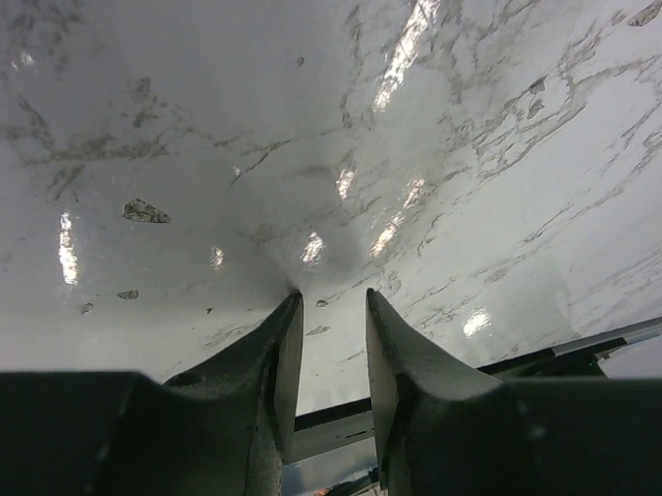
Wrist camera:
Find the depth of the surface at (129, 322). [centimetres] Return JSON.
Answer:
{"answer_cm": 12.5}
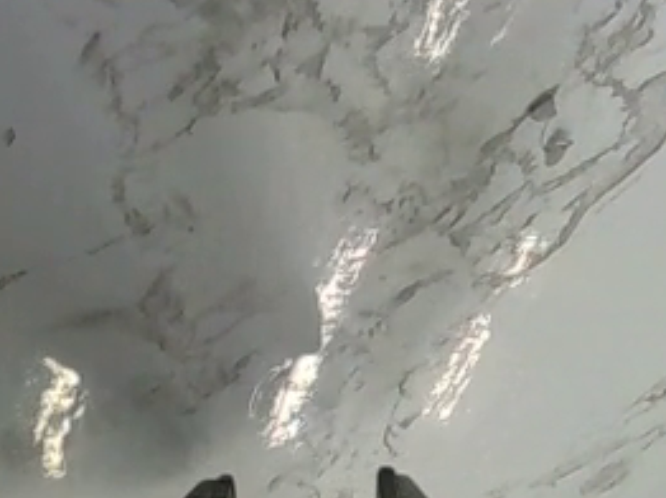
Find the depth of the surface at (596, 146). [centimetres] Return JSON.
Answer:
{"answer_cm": 13.6}
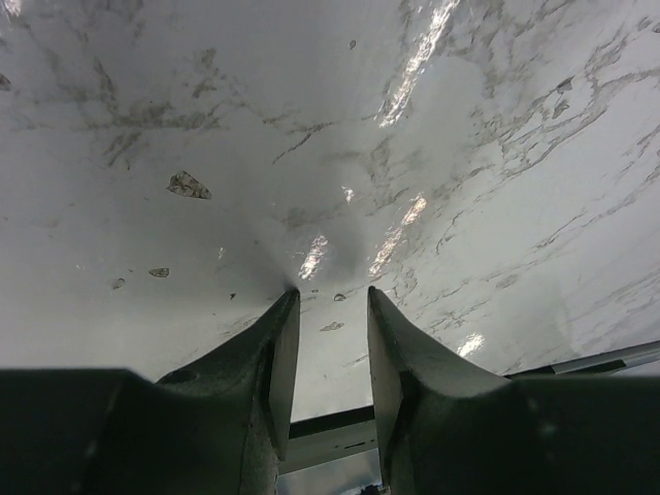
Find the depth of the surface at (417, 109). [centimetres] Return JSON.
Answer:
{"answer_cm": 9.9}
